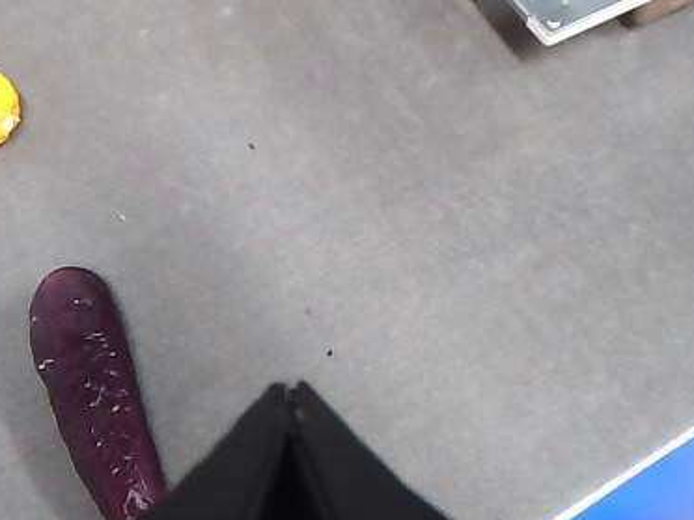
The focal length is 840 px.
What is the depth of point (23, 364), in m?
0.443
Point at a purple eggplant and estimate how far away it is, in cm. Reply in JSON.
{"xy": [77, 330], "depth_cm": 40.5}
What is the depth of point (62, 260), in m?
0.470
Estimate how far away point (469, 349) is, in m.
0.432
